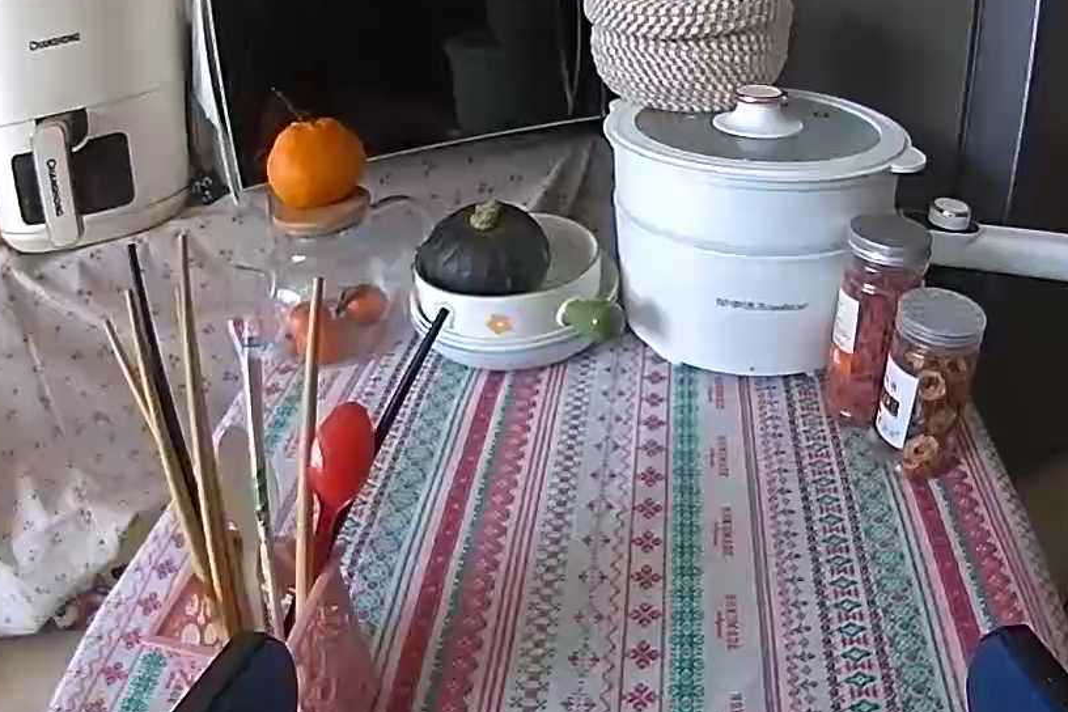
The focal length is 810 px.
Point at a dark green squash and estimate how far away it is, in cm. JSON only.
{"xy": [482, 249], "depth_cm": 59.5}
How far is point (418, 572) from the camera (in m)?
0.463
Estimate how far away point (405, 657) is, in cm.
41.2
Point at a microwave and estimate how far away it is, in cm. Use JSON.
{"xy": [409, 12], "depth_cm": 64.8}
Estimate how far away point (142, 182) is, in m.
0.657
